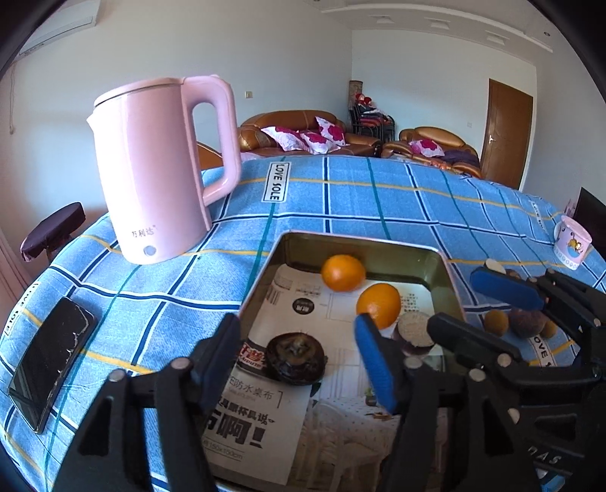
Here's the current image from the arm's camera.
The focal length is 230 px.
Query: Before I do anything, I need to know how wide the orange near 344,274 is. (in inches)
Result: approximately 1.5 inches
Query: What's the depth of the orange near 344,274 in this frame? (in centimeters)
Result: approximately 19.0 centimeters
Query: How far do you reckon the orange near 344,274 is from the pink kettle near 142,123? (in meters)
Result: approximately 0.250 meters
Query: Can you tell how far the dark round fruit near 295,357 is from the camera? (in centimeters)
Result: approximately 13.3 centimeters
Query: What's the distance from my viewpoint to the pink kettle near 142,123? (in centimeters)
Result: approximately 16.8 centimeters
